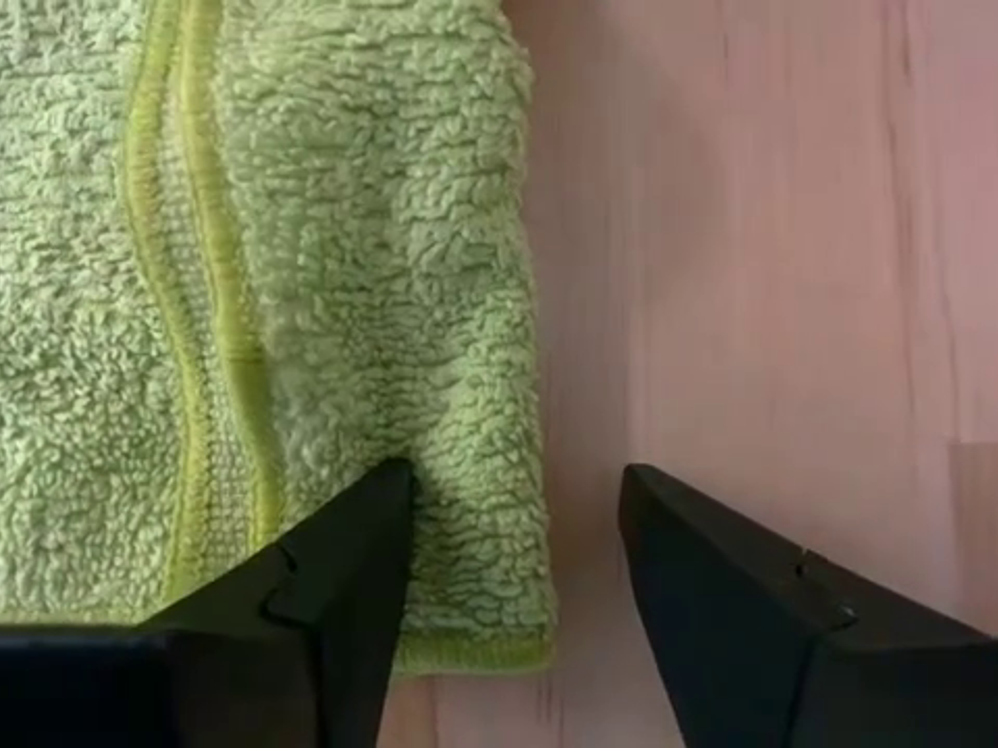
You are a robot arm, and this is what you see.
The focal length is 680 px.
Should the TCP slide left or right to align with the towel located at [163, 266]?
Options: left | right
left

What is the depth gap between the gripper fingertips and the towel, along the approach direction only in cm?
0.7 cm

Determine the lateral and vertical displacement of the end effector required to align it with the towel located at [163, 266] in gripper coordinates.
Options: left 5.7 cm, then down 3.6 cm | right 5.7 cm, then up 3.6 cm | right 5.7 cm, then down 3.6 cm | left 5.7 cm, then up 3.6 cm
left 5.7 cm, then up 3.6 cm

